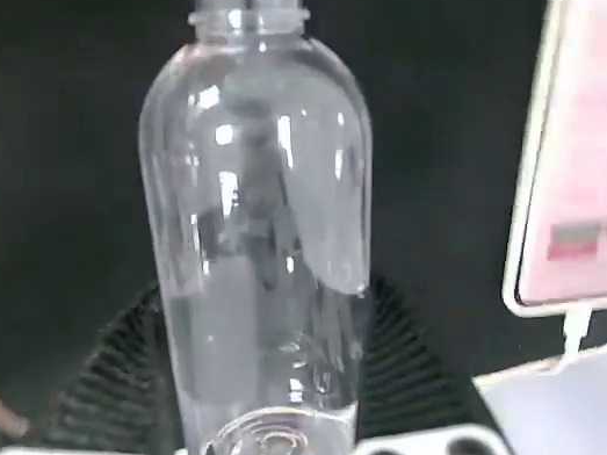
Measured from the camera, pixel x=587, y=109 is twenty-two centimetres away.
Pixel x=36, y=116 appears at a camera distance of eighteen centimetres.
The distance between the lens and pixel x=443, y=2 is twenty centimetres.
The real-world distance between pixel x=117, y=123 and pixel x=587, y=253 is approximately twenty-one centimetres.
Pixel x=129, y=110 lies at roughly nineteen centimetres from the camera.
